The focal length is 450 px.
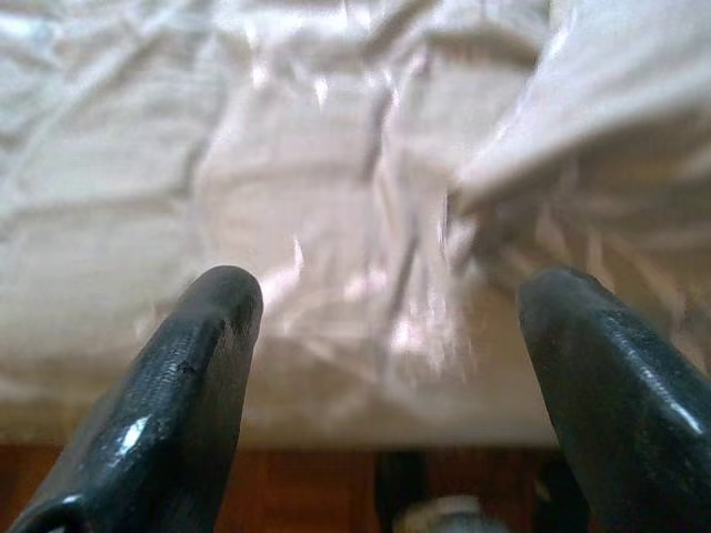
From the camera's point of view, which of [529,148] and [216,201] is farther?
[216,201]

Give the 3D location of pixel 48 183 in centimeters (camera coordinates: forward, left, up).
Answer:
(32.1, 21.8, 5.8)

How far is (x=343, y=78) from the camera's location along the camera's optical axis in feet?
1.11

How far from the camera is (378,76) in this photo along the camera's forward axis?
339 millimetres

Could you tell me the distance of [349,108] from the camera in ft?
1.09

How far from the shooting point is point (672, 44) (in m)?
0.21

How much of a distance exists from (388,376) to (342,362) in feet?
0.10

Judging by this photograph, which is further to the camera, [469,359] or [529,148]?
[469,359]

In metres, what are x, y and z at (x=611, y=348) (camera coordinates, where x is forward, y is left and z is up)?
(0.070, -0.040, -0.013)

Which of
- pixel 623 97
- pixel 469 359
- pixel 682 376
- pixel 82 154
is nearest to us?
pixel 682 376

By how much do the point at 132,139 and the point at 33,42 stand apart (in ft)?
0.43

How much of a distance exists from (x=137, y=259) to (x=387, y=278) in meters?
0.17

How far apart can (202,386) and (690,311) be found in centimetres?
24.8

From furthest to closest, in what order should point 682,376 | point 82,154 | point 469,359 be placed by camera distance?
point 82,154, point 469,359, point 682,376

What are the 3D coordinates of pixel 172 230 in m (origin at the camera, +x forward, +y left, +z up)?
(0.306, 0.124, 0.023)

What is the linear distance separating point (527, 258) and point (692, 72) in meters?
0.11

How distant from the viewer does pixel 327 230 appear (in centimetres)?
30.2

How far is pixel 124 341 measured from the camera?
0.941ft

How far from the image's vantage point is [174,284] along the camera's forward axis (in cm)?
29.5

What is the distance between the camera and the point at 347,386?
28.1cm

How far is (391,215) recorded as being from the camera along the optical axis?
0.996ft

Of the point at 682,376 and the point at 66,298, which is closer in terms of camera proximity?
the point at 682,376

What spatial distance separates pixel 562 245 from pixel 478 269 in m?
0.05
